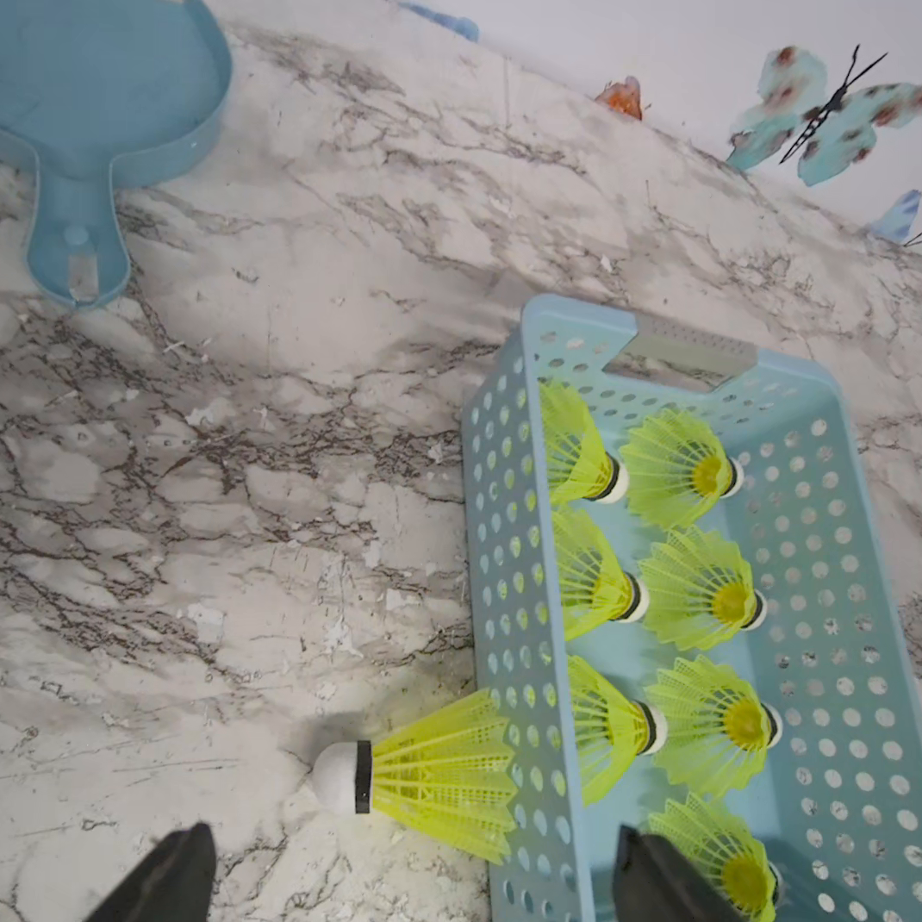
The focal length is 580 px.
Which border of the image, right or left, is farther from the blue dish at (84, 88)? Right.
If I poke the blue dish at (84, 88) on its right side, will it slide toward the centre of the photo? No.
